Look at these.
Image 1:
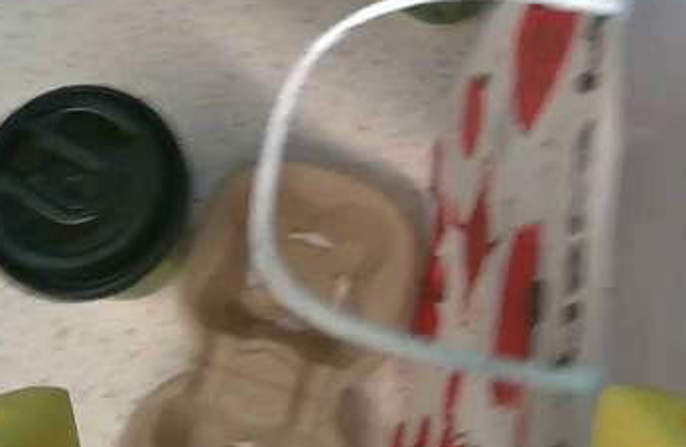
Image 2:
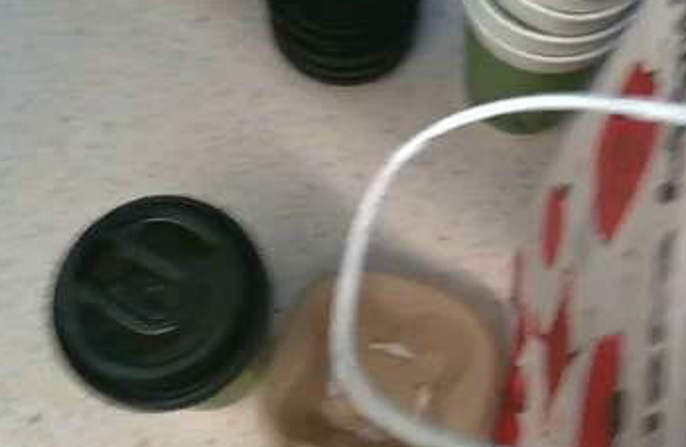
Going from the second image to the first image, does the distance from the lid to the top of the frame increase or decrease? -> decrease
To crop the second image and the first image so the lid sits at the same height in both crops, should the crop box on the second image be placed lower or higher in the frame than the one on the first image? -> lower
